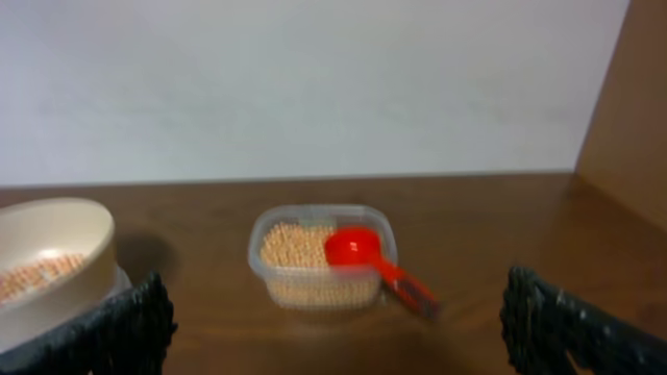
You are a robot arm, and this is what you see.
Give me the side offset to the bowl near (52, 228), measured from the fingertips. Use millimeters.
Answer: left: 316 millimeters
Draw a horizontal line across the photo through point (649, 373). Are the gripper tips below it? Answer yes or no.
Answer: no
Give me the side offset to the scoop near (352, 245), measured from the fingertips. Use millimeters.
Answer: right: 23 millimeters
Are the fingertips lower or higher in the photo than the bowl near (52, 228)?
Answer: lower
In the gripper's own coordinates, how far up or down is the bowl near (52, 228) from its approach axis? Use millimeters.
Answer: down: 130 millimeters
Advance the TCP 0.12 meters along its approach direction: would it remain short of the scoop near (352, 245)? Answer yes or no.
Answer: yes
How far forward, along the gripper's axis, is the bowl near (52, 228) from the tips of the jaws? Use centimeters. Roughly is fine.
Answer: 25 centimeters
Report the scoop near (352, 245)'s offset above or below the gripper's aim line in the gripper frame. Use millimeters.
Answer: down: 146 millimeters
